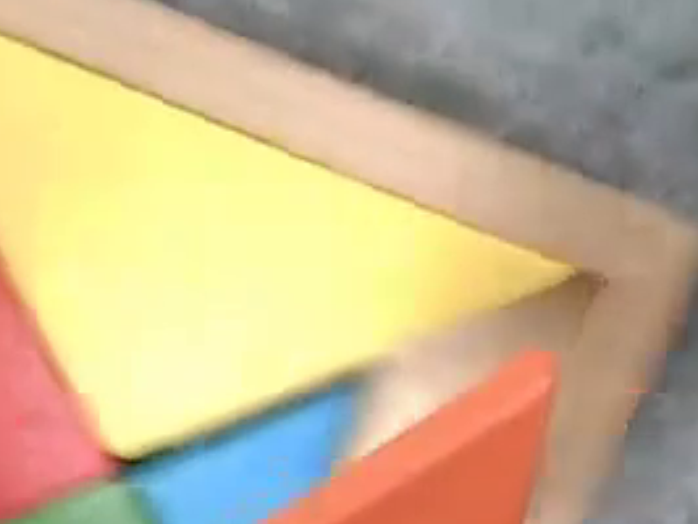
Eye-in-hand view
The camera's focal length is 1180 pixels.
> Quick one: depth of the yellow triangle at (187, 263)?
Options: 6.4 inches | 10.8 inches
6.4 inches
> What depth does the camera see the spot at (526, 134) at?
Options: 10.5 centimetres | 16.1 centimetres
16.1 centimetres
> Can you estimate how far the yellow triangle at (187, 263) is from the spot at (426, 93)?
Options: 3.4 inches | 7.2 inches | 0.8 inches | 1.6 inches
1.6 inches
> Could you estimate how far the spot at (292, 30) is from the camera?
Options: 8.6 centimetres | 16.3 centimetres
16.3 centimetres
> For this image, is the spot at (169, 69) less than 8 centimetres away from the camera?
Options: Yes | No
No
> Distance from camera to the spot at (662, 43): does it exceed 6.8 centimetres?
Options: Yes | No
Yes
